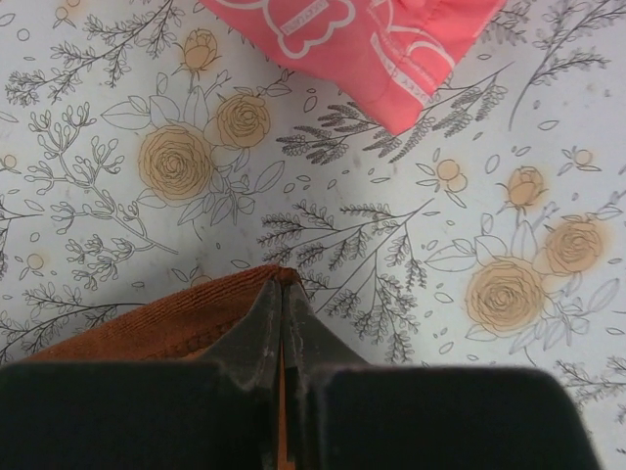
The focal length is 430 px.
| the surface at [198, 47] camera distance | 20.4 cm. |
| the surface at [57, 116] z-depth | 20.9 cm. |
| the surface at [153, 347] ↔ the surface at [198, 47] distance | 14.7 cm. |
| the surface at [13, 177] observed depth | 21.4 cm. |
